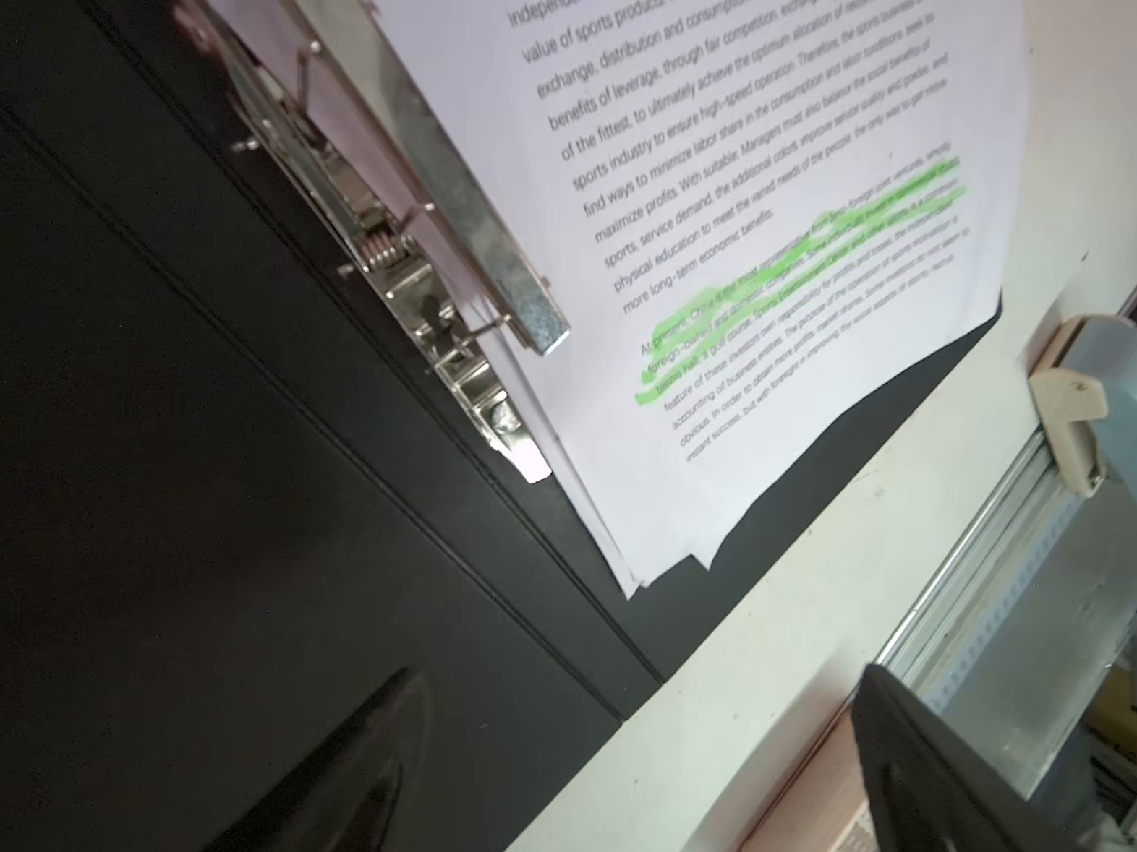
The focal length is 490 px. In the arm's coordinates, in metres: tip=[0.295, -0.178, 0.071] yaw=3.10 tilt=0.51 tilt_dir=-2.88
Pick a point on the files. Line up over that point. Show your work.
Files: at (687, 187)
Where the gripper would land: (531, 550)
Error right in the image ~ 0.051 m
Error up in the image ~ 0.095 m
Image right, in the arm's axes = (cos(yaw), sin(yaw)) = (cos(3.10), sin(3.10)) = (-0.999, 0.042)
Image up, in the arm's axes = (-sin(yaw), cos(yaw)) = (-0.042, -0.999)
Move = error right * image right + error up * image up = 0.051 * (-0.999, 0.042) + 0.095 * (-0.042, -0.999) = (-0.055, -0.093) m
Target = tip + move = (0.295, -0.178) + (-0.055, -0.093) = (0.240, -0.271) m
Distance to move = sqrt((-0.055)**2 + (-0.093)**2) = 0.108 m
Lined up already (within 0.02 m)? 0.108 >= 0.02, so no
